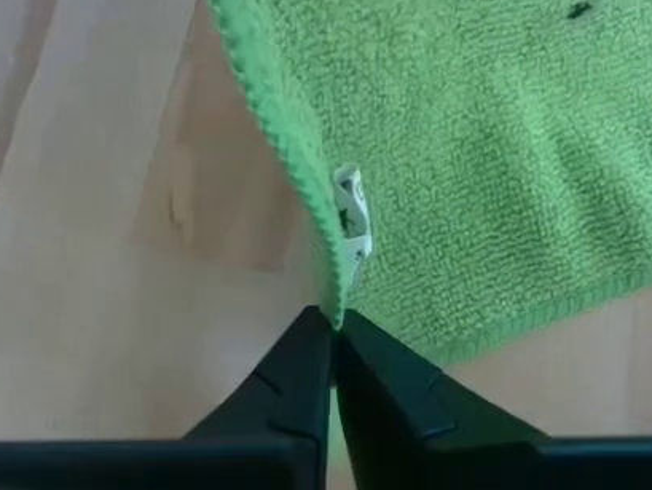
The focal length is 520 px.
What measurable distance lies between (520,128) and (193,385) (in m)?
0.11

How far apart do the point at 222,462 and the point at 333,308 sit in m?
0.07

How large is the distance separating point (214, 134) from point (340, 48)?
0.04 meters

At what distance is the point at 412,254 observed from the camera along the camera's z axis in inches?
5.26

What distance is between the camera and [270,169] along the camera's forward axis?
0.14 metres

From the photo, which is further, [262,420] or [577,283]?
[577,283]

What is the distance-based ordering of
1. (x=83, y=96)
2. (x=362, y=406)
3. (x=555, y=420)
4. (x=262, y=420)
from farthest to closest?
(x=83, y=96)
(x=555, y=420)
(x=362, y=406)
(x=262, y=420)

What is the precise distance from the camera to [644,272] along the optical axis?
0.13 m

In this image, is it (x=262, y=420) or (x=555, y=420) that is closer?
(x=262, y=420)

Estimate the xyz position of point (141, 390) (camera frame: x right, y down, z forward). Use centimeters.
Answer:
(-4.7, 3.7, 12.9)

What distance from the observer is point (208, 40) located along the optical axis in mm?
152

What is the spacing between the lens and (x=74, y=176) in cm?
14.3

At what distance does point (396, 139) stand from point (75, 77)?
0.10 meters

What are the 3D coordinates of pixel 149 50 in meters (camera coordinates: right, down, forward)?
(-0.053, -0.058, 0.152)

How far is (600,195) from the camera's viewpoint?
0.443ft

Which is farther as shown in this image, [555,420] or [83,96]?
[83,96]

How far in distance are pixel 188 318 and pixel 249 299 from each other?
0.054 feet

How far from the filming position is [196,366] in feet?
0.43

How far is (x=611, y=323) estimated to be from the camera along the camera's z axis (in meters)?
0.13

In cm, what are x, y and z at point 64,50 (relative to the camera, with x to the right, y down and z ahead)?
(-8.0, -5.9, 15.2)

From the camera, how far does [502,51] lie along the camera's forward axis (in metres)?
0.14

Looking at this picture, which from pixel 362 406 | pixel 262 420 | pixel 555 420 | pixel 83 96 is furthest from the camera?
pixel 83 96

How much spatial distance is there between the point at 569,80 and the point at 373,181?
0.197 feet
